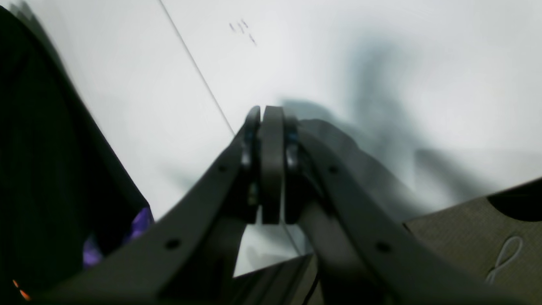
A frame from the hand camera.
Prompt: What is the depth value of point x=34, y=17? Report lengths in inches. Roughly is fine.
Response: It's roughly 8in from the lens.

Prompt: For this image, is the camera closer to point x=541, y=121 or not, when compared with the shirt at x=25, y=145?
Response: Yes.

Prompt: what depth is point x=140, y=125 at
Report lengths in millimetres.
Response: 178mm.

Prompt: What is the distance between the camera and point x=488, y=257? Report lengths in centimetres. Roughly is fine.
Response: 76cm from the camera.

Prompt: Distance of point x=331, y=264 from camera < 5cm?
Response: No.

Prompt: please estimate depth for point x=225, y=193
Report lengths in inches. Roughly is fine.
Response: Looks like 3in.

